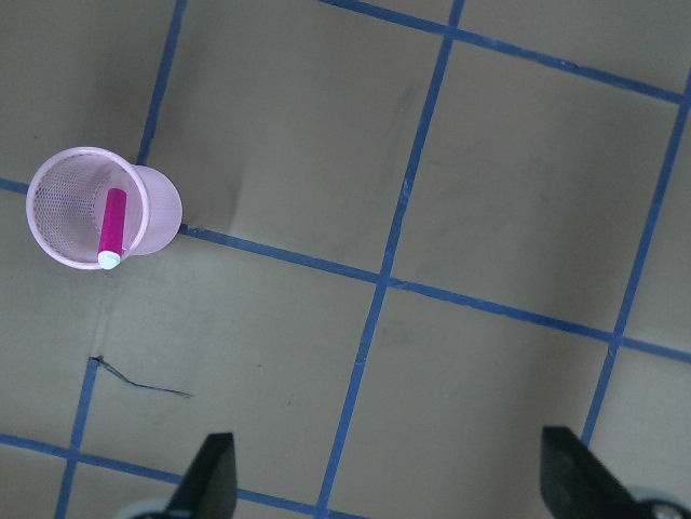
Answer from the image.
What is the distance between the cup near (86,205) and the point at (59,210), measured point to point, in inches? roughly 1.8 in
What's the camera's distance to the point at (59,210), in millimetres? roughly 403 mm
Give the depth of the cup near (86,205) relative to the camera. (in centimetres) roughly 44.9 cm
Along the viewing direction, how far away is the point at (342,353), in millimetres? roughly 487 mm
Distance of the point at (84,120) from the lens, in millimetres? roughly 462 mm
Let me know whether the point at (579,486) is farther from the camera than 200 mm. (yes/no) no
